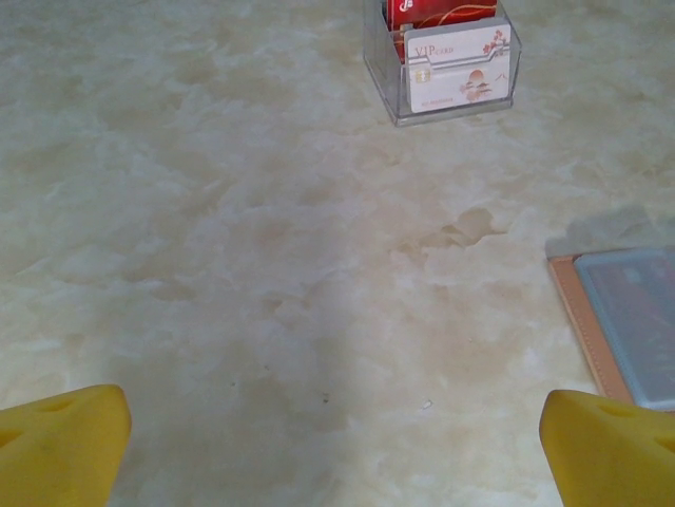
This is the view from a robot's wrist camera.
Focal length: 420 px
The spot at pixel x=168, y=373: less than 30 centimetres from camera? Yes.
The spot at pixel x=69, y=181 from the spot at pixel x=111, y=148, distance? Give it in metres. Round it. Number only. 0.04
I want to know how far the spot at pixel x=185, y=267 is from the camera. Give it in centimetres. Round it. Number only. 28
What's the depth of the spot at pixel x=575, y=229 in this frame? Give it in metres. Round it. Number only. 0.29
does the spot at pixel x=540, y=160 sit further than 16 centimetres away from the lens Yes.
